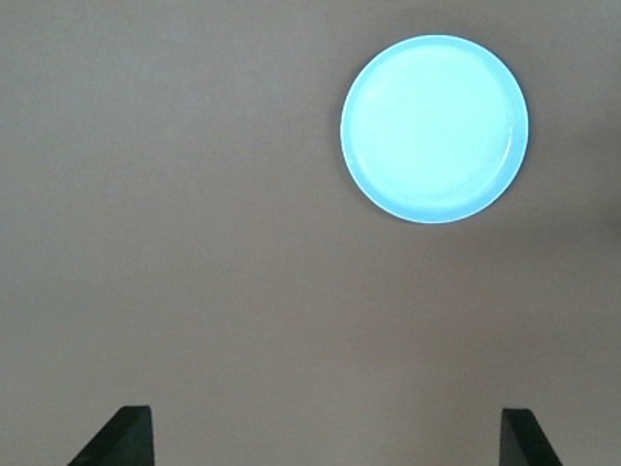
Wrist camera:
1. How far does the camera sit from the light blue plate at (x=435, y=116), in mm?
598
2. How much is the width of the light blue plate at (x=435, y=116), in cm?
18.7
